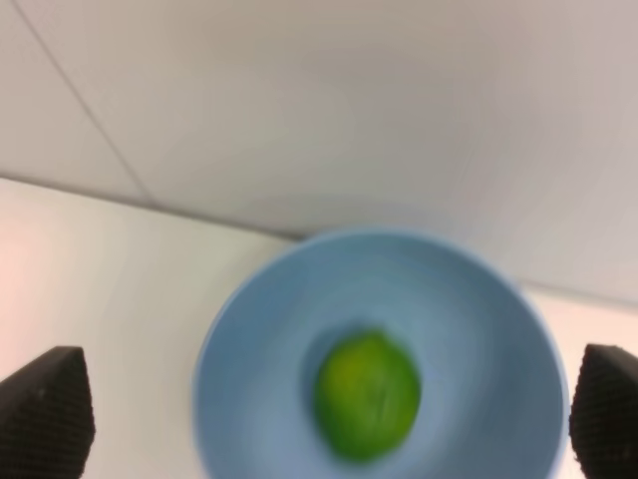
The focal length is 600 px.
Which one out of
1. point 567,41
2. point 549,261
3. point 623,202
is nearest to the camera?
point 567,41

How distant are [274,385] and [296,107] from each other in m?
0.182

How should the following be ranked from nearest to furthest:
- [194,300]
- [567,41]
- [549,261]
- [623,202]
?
1. [567,41]
2. [623,202]
3. [549,261]
4. [194,300]

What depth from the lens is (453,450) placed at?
0.357 metres

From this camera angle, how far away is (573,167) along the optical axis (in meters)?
0.261

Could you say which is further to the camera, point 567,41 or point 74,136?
point 74,136

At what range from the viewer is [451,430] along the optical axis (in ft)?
1.198

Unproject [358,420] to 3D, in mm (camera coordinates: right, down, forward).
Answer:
(22, 94, 322)

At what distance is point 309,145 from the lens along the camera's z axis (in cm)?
31.1

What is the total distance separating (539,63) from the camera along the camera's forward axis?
0.211 meters

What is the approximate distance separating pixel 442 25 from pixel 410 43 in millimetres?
15

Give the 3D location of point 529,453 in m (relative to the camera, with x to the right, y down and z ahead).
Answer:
(0.113, 0.112, 0.323)

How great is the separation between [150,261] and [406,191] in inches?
9.36

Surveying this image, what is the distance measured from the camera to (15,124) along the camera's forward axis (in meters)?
0.413

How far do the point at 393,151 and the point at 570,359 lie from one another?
181mm

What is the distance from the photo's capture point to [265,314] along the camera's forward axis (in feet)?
1.231

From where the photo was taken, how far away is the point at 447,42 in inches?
8.47

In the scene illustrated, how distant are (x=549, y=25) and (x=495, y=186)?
0.108 meters

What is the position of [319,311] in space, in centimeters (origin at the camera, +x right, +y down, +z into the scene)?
(0.2, 4.5, 39.2)

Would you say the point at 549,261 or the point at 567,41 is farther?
the point at 549,261

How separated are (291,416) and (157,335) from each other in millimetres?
129

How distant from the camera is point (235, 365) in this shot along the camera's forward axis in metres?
0.362

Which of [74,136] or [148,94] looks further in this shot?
[74,136]
